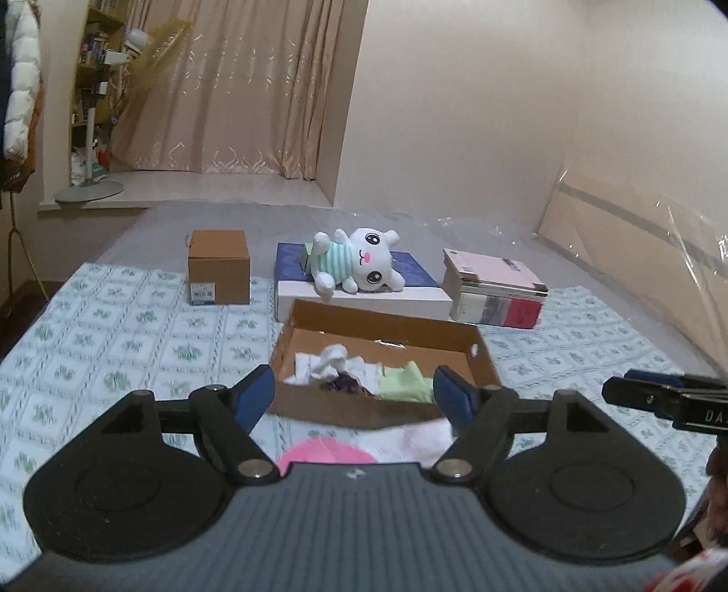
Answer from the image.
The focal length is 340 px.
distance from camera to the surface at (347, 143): 1.33 m
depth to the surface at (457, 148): 1.42 m
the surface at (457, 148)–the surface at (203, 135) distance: 1.46 m
